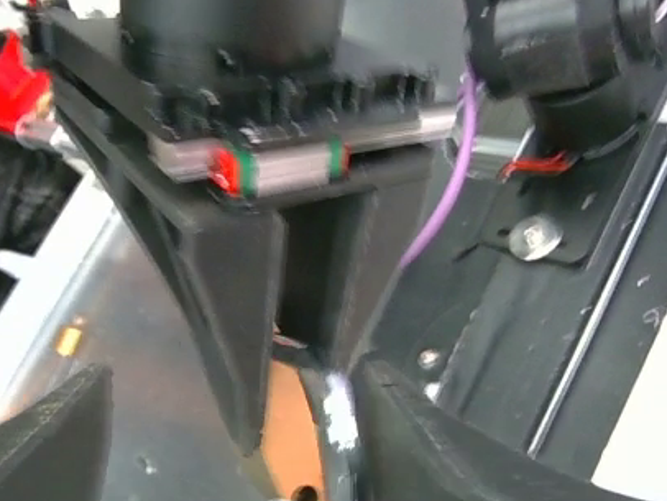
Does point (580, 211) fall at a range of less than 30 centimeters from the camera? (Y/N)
N.

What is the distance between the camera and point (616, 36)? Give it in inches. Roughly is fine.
Looks like 13 inches.

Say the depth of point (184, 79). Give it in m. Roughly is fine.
That's 0.14 meters.

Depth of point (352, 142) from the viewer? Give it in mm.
Maybe 145 millimeters.

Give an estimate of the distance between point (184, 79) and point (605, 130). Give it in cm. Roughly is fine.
Around 34 centimeters.

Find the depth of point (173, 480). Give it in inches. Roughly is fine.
Maybe 19 inches.

